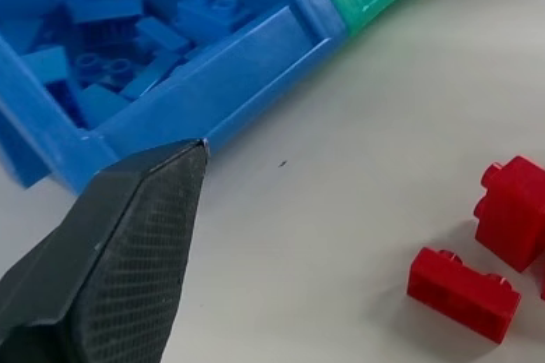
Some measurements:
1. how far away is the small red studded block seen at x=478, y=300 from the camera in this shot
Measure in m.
0.160 m
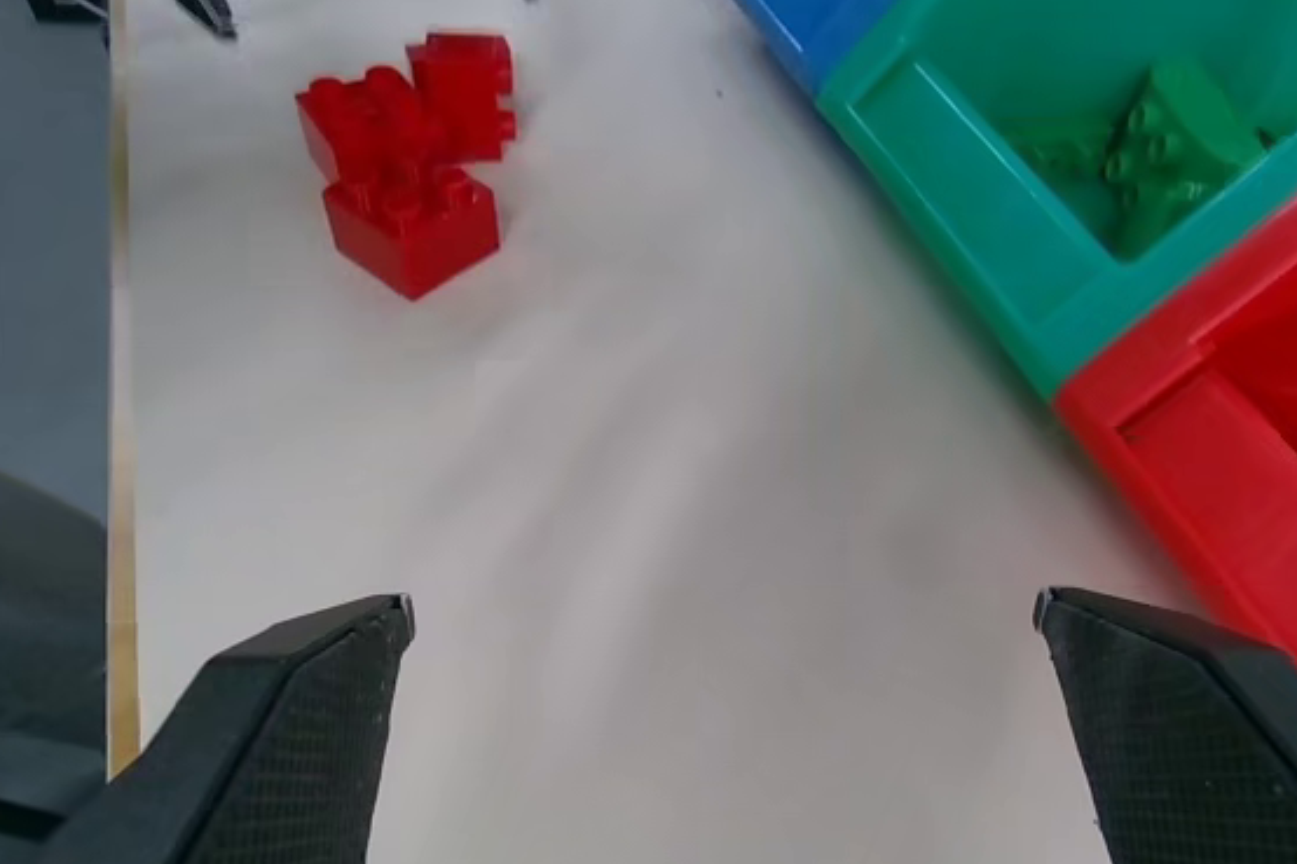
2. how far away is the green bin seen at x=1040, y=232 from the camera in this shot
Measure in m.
0.212 m
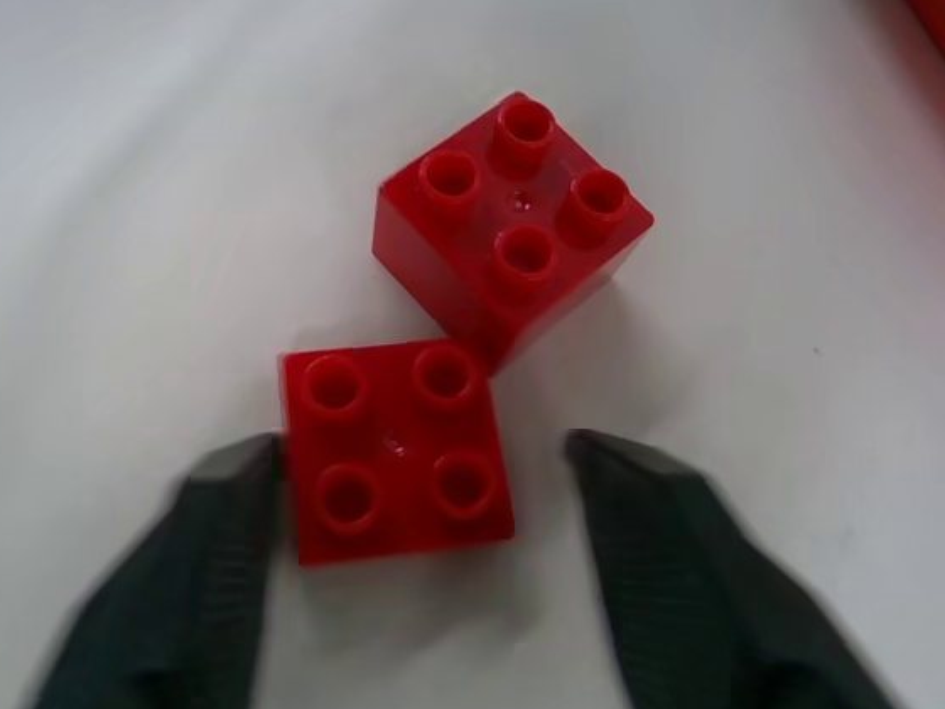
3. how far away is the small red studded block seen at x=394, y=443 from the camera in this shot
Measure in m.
0.094 m
